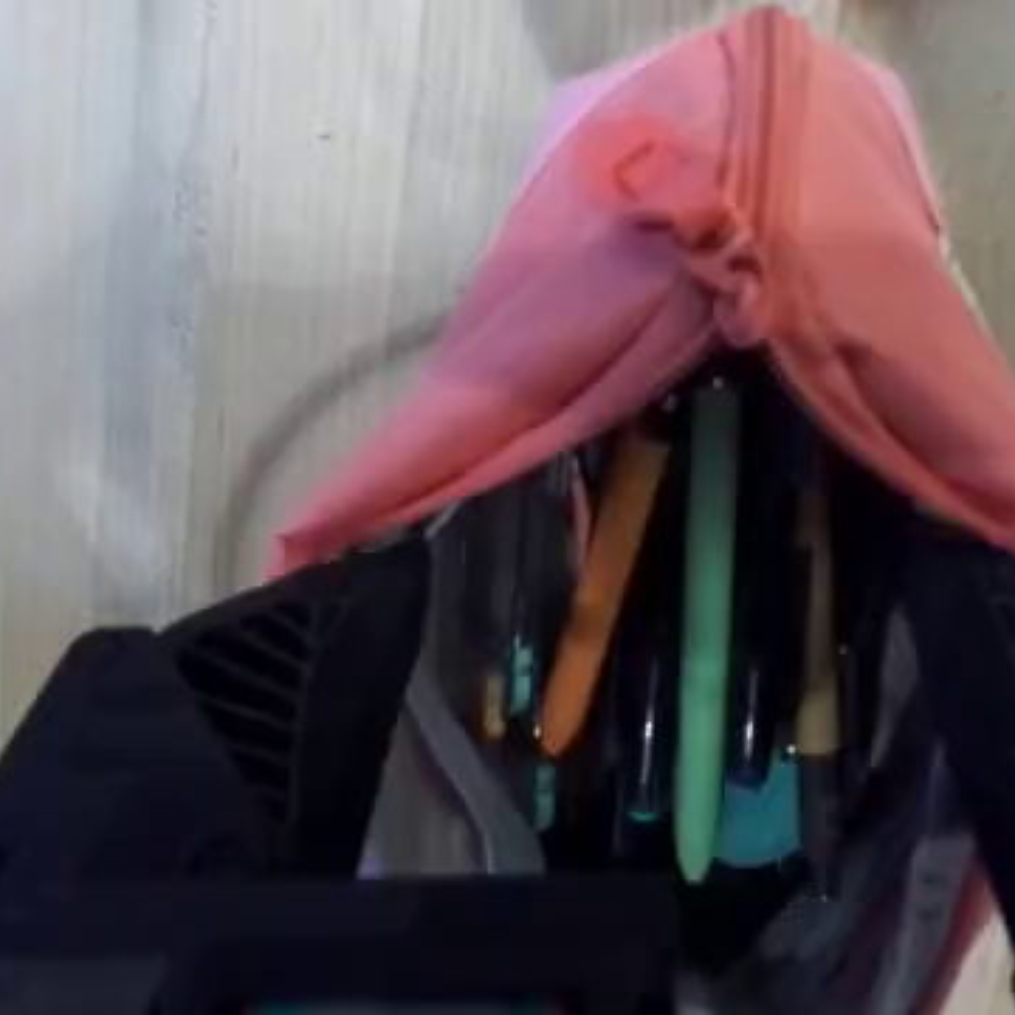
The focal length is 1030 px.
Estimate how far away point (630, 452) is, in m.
0.221
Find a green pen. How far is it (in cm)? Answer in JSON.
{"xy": [717, 404], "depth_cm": 22.0}
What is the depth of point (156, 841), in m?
0.108
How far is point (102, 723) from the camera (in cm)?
12.5
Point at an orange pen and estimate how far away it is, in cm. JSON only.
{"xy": [630, 491], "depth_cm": 22.2}
